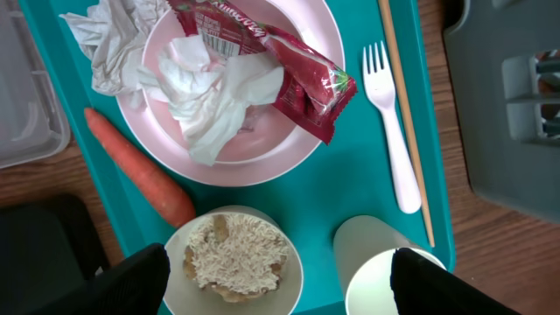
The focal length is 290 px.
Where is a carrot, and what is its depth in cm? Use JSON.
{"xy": [164, 193], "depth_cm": 23.9}
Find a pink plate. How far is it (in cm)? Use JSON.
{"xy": [265, 152], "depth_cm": 21.2}
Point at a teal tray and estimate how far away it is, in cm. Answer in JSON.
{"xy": [337, 188], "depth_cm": 27.0}
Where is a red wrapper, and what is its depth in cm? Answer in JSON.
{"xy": [318, 91], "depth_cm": 17.5}
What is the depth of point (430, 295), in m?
0.073
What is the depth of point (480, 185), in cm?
26.1
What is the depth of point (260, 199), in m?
0.270
